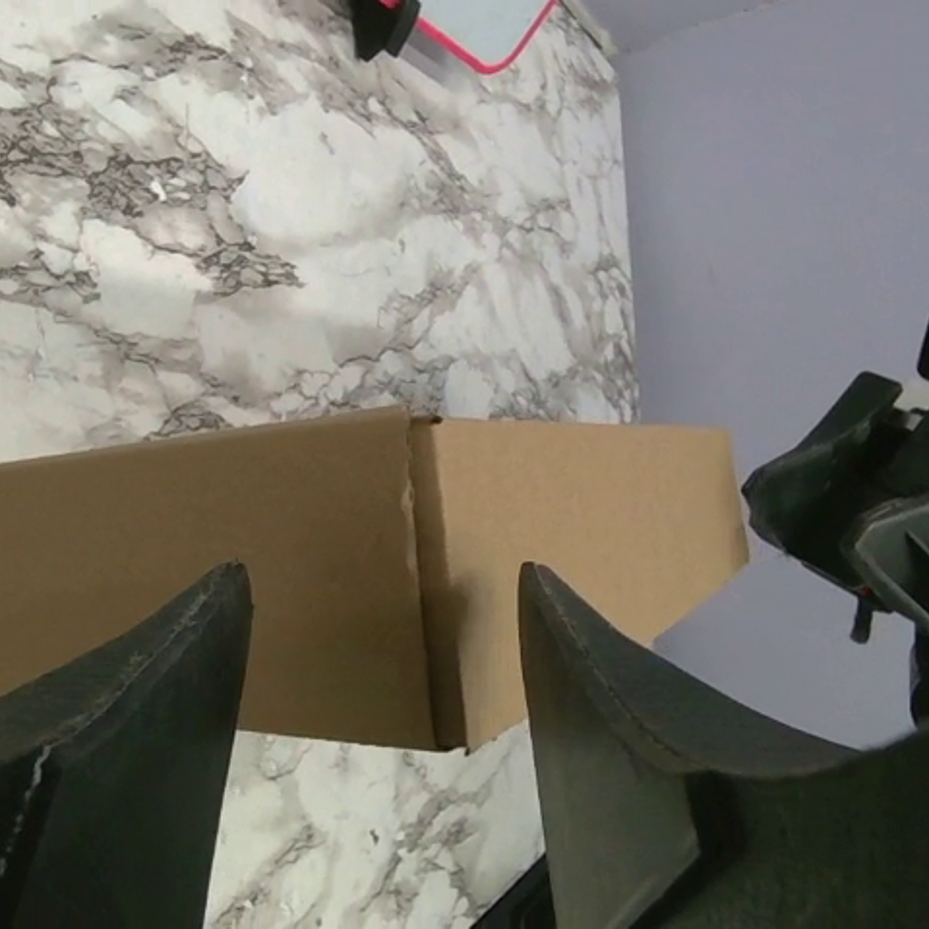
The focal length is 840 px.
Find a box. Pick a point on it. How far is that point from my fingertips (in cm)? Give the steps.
Where the fingertips would meet: pixel (380, 580), depth ≈ 14.9 cm
Box: pixel (382, 511), depth ≈ 14.8 cm
Ahead = object depth - fingertip depth = 14.8 - 14.9 = -0.1 cm
Right of the fingertips ≈ 0.0 cm
Down from the fingertips ≈ -1.2 cm
Total distance = sqrt(ahead^2 + right^2 + down^2) = sqrt((-0.1)^2 + 0.0^2 + (-1.2)^2) = 1.2 cm
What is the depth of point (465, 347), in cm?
55.4
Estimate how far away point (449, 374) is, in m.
0.534
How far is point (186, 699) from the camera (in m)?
0.106
